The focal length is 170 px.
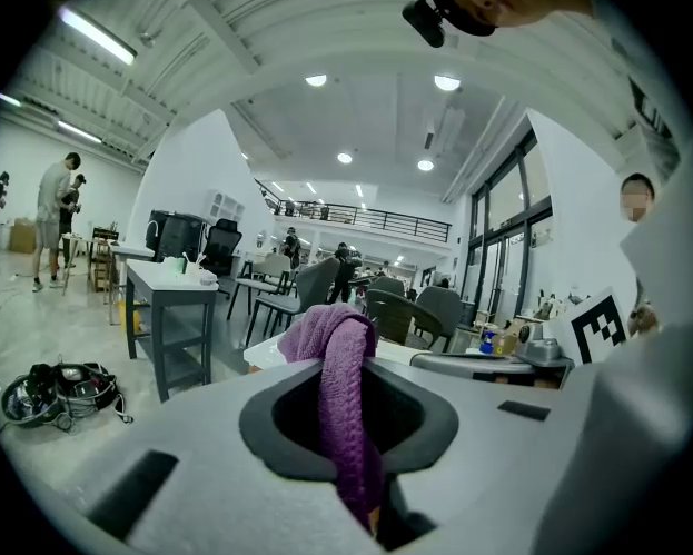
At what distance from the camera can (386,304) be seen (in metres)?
0.895

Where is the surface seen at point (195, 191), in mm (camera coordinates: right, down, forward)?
(-2809, -1580, 2236)

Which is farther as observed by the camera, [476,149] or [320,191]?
[320,191]

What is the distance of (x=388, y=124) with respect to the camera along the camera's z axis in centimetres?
373.9

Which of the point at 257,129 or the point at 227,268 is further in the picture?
the point at 257,129

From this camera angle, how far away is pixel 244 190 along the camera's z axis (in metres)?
3.568

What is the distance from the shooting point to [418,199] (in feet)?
18.686

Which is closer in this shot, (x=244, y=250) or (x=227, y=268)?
(x=227, y=268)

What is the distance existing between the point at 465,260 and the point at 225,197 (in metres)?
6.746

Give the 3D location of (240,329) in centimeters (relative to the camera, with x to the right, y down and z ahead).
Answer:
(-101.9, 51.4, 142.6)

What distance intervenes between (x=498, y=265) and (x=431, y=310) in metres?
3.214

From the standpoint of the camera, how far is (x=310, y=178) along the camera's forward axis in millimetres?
6194

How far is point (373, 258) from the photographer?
6.542 metres

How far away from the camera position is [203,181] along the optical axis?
2.332 metres

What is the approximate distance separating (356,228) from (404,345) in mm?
5411

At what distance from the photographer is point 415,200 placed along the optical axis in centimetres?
572.6

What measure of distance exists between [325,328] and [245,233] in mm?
4865

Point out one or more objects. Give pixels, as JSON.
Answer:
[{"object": "cloth", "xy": [345, 404]}]
